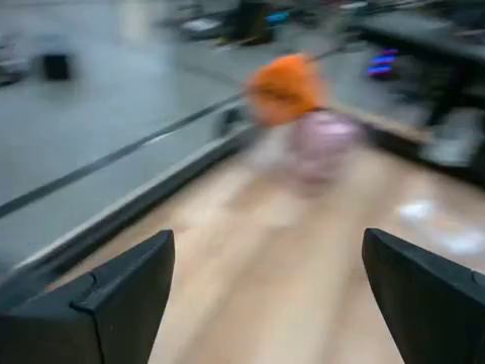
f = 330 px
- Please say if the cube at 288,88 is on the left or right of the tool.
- Looks like right.
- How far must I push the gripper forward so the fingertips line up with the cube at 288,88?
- Roughly 36.4 centimetres.
